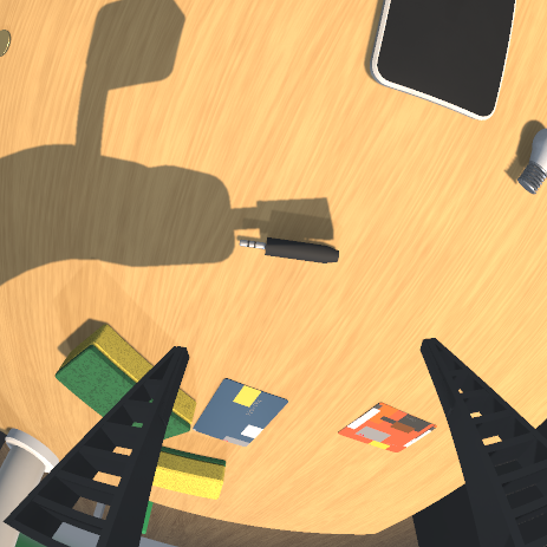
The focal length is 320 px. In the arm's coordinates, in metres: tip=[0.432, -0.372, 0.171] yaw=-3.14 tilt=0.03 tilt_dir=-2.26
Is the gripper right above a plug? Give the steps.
Plug: at (295, 249)
Spot straight below the gripper: (298, 255)
Gap right in the image ≈ -0.002 m
Gap up in the image ≈ 0.008 m
Image right, in the arm's axes = (cos(yaw), sin(yaw)) = (cos(-3.14), sin(-3.14)) = (-1.000, -0.002)
Image up, in the arm's axes = (-sin(yaw), cos(yaw)) = (0.002, -1.000)
Move = gap right · image right + gap up · image up = -0.002 · (-1.000, -0.002) + 0.008 · (0.002, -1.000) = (0.002, -0.008) m
New position = tip + move = (0.432, -0.372) + (0.002, -0.008) = (0.434, -0.380) m
Length of the move = √(0.002² + (-0.008)²) = 0.008 m
Lined up (within 0.02 m)? 0.008 < 0.02, so yes
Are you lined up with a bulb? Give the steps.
Bulb: at (545, 158)
Spot straight below the gripper: (298, 255)
Gap right in the image ≈ 0.136 m
Gap up in the image ≈ 0.062 m
Image right, in the arm's axes = (cos(yaw), sin(yaw)) = (cos(-3.14), sin(-3.14)) = (-1.000, -0.002)
Image up, in the arm's axes = (-sin(yaw), cos(yaw)) = (0.002, -1.000)
Move = gap right · image right + gap up · image up = 0.136 · (-1.000, -0.002) + 0.062 · (0.002, -1.000) = (-0.136, -0.062) m
New position = tip + move = (0.432, -0.372) + (-0.136, -0.062) = (0.296, -0.434) m
Length of the move = √((-0.136)² + (-0.062)²) = 0.149 m
Lined up (within 0.02 m)? 0.149 ≥ 0.02, so no
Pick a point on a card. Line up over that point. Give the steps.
Card: at (238, 412)
Spot straight below the gripper: (298, 255)
Gap right in the image ≈ -0.054 m
Gap up in the image ≈ -0.139 m
Image right, in the arm's axes = (cos(yaw), sin(yaw)) = (cos(-3.14), sin(-3.14)) = (-1.000, -0.002)
Image up, in the arm's axes = (-sin(yaw), cos(yaw)) = (0.002, -1.000)
Move = gap right · image right + gap up · image up = -0.054 · (-1.000, -0.002) + (-0.139) · (0.002, -1.000) = (0.054, 0.139) m
New position = tip + move = (0.432, -0.372) + (0.054, 0.139) = (0.486, -0.233) m
Length of the move = √(0.054² + 0.139²) = 0.149 m
Already lined up (within 0.02 m)? 0.149 ≥ 0.02, so no
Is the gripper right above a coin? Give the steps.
Coin: at (1, 43)
Spot straight below the gripper: (298, 255)
Gap right in the image ≈ -0.174 m
Gap up in the image ≈ 0.157 m
Image right, in the arm's axes = (cos(yaw), sin(yaw)) = (cos(-3.14), sin(-3.14)) = (-1.000, -0.002)
Image up, in the arm's axes = (-sin(yaw), cos(yaw)) = (0.002, -1.000)
Move = gap right · image right + gap up · image up = -0.174 · (-1.000, -0.002) + 0.157 · (0.002, -1.000) = (0.174, -0.157) m
New position = tip + move = (0.432, -0.372) + (0.174, -0.157) = (0.606, -0.529) m
Length of the move = √(0.174² + (-0.157)²) = 0.234 m
Lined up (within 0.02 m)? 0.234 ≥ 0.02, so no
